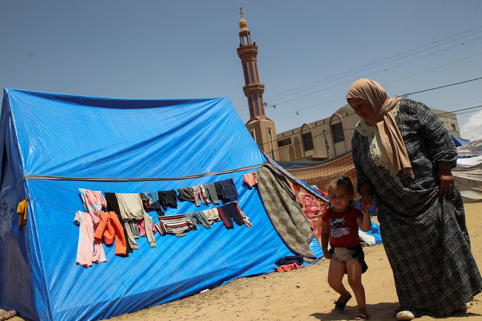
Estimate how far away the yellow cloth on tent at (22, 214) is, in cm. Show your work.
Endpoints: (22, 200), (21, 230)
Actual size ≈ 30.9 cm
Size in pixels = √((22 - 21)² + (230 - 200)²) = 30 px
Focal length ≈ 380 px
Depth = focal length · actual size / size in pixels = 380 · 30.9 / 30 = 391.4 cm
